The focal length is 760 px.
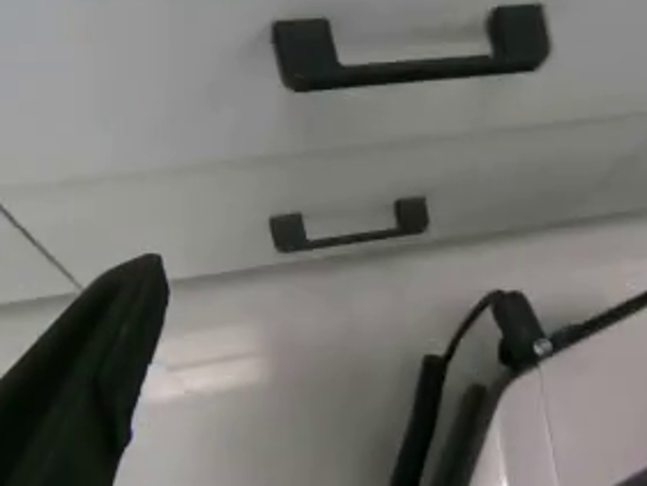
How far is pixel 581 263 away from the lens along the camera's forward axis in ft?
2.208

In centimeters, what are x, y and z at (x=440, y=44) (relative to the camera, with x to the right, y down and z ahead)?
(4.2, -7.1, 27.6)

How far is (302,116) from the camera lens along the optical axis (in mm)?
313

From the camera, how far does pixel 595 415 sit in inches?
17.40

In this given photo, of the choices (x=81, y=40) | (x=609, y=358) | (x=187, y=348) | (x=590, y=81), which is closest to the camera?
(x=81, y=40)

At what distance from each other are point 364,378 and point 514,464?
0.730 feet

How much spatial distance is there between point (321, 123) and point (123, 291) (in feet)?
0.721

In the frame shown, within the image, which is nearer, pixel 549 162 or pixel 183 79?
pixel 183 79

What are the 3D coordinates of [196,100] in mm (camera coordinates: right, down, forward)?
(-45, -51, 286)

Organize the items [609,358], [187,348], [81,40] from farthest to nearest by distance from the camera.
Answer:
1. [187,348]
2. [609,358]
3. [81,40]

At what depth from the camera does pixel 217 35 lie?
24.7 cm

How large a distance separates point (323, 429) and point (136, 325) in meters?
0.531

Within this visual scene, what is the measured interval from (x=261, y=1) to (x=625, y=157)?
0.960 feet

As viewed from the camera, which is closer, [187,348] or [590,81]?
[590,81]

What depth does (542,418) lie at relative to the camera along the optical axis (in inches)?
17.25

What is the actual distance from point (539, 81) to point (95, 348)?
26.3cm

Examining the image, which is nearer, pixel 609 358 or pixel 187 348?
pixel 609 358

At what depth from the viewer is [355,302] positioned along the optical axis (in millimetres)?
640

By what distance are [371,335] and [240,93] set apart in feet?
1.257

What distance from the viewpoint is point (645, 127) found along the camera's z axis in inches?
15.75

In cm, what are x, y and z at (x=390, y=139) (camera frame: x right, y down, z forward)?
(3.1, -4.8, 35.6)

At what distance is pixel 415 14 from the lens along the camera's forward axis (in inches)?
10.09

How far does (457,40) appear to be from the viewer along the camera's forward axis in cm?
27.7
